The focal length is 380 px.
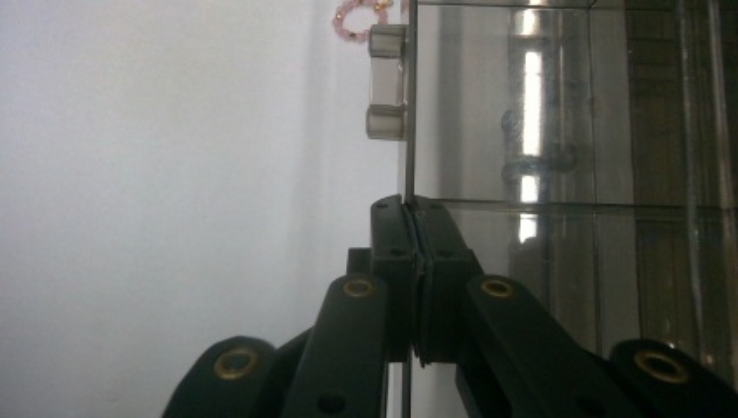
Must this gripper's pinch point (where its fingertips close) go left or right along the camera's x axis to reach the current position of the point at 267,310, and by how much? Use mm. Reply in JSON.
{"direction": "left", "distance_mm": 59}

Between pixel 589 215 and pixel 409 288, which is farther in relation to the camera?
pixel 589 215

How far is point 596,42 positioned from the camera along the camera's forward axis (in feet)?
0.666

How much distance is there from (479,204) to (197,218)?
0.476 ft

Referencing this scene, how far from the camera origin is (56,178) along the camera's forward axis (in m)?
0.192

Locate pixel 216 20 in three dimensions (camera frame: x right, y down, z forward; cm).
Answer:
(-8.2, -10.2, 20.3)

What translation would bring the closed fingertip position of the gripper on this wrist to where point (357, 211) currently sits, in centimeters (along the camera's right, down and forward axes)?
(-1.4, -0.5, 8.2)

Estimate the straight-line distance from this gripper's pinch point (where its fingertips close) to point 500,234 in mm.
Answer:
104

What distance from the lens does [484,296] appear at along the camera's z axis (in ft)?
0.230

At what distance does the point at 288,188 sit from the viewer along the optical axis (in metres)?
0.194

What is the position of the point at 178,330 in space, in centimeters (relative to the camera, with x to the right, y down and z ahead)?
(-9.4, 6.0, 18.6)

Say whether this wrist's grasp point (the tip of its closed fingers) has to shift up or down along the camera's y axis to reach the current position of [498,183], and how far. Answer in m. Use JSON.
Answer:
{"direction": "up", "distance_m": 0.020}

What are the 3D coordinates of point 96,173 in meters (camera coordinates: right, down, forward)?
(-0.140, -0.018, 0.193)

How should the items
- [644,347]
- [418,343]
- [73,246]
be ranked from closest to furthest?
[644,347]
[418,343]
[73,246]

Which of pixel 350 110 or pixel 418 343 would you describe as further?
pixel 350 110

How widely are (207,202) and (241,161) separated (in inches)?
1.07

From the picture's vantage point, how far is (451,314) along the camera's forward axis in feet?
0.260

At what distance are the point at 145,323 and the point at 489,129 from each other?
0.201m

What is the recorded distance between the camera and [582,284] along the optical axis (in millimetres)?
194

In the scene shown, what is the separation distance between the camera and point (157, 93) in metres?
0.198

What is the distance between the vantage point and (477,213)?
0.197 m

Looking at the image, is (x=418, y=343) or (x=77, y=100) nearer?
(x=418, y=343)

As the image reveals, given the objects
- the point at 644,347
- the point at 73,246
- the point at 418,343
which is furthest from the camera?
the point at 73,246

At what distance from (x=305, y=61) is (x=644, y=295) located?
21.5 centimetres

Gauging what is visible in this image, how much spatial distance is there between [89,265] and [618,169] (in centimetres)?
27.6

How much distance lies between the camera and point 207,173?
0.637 ft

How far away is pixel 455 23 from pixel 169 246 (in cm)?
19.1
